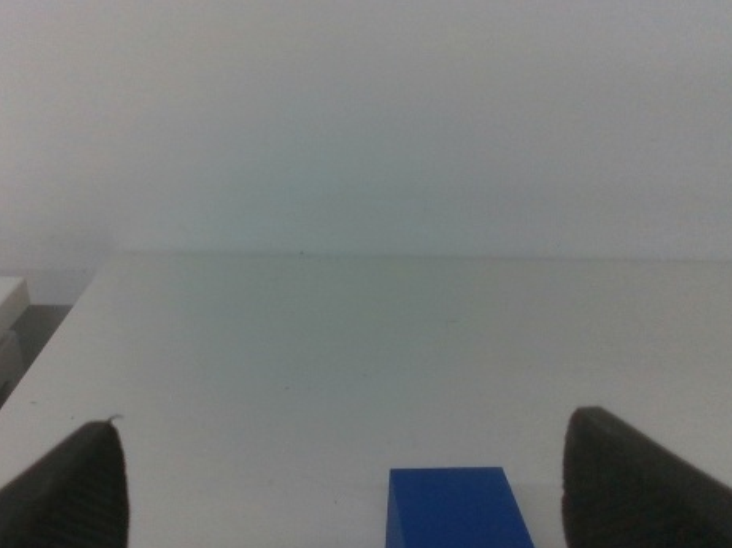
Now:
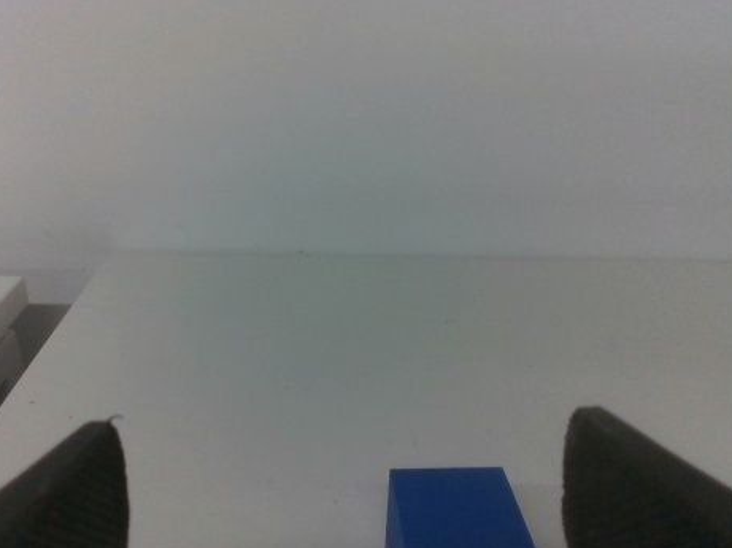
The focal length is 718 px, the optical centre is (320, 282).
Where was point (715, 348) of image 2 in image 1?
[715, 348]
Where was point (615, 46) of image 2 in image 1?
[614, 47]
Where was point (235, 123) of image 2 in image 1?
[236, 124]
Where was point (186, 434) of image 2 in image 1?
[187, 434]
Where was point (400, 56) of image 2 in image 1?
[400, 57]
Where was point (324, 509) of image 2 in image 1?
[325, 509]
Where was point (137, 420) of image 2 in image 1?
[137, 420]
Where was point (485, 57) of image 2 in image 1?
[484, 58]
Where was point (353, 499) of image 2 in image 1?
[353, 499]
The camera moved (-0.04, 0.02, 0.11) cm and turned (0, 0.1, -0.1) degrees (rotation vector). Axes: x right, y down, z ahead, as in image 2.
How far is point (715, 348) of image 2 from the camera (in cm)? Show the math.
Match in image 1: (715, 348)
Lens distortion: small
Without the rotation = (715, 348) rotated by (0, -0.1, 0.1) degrees = (713, 349)
Shift in x = 713 − 715 = -2 px, too small to triangulate
Depth ≈ 50.8 cm
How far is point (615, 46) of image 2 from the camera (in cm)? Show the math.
Match in image 1: (614, 47)
Lens distortion: small
Without the rotation = (614, 47) rotated by (0, -0.1, 0.1) degrees = (613, 48)
Shift in x = 613 − 615 = -2 px, too small to triangulate
Depth ≈ 55.6 cm
